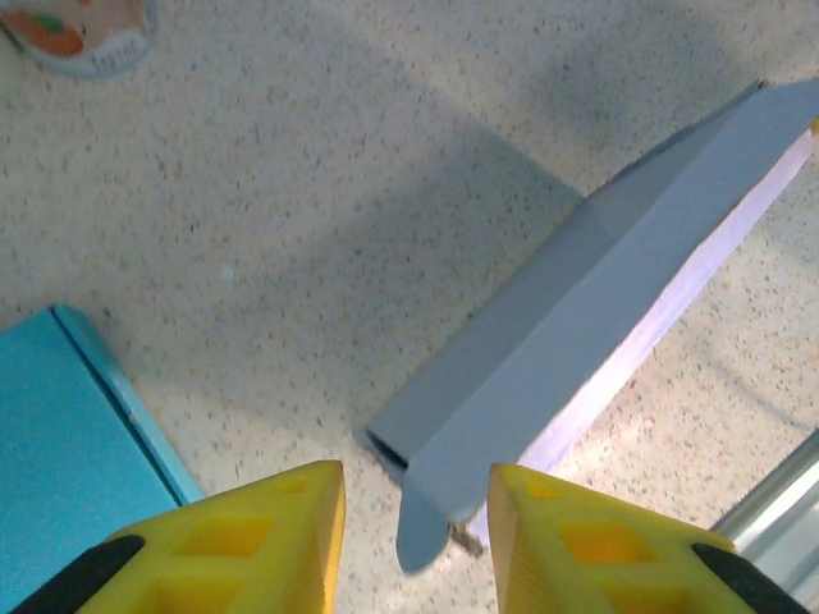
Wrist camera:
What is the remaining forward travel for the fingers to reach the paper box located at (521, 380) in centimeters? No need to be exact.

6 cm from the fingertips.

Which way and how far, on each of its three axes, should the hand travel to reach the tin can located at (86, 39) in centimeters? No need to be exact.

17 cm left, 8 cm up and 21 cm forward, relative to the hand.

How far is the paper box located at (521, 380) displaced sideways from the gripper fingers in centimeters? No need to be exact.

I'd say 3 cm right.

